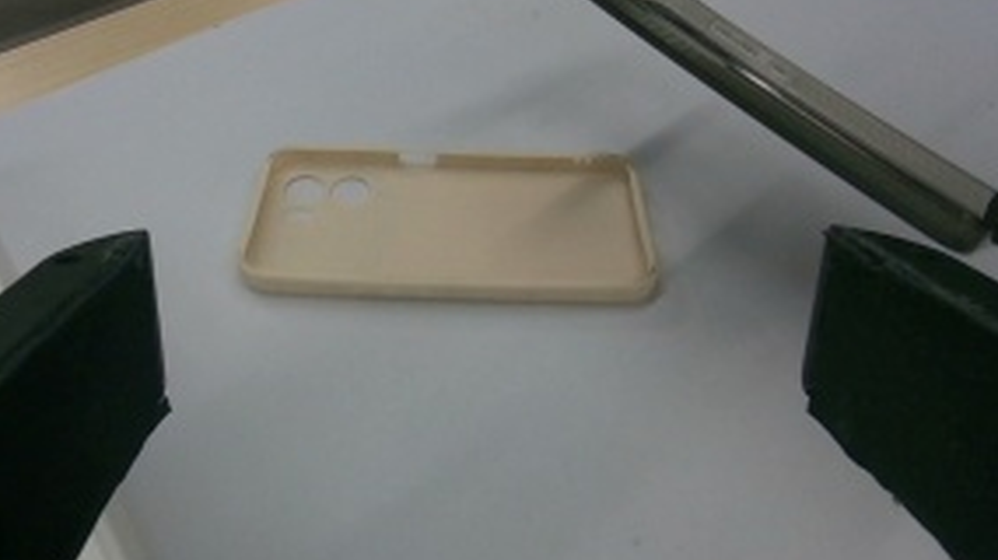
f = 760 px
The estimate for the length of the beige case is 17.1 centimetres.
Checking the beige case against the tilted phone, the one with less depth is the tilted phone.
